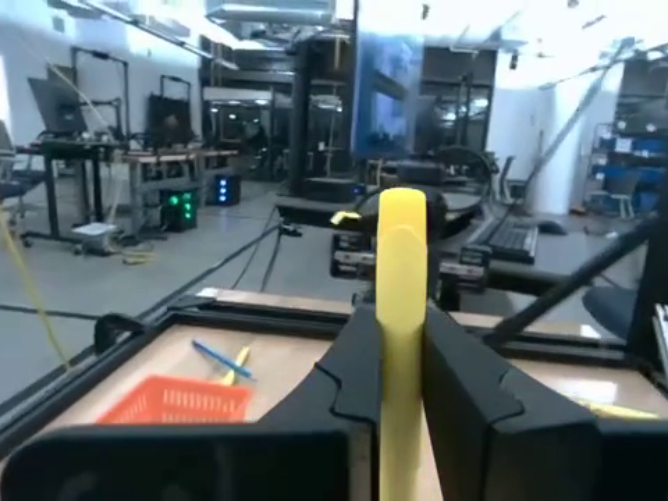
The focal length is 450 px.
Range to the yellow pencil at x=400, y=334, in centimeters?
Roughly 10.0 cm.
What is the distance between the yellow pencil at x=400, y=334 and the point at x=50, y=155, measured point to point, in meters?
Roughly 4.973 m.
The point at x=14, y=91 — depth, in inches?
Roughly 192.8 in.
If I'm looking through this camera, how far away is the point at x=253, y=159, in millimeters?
Roughly 5906 mm.
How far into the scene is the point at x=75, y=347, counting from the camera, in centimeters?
Roughly 250.7 cm.
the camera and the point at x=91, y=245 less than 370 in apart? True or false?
True.
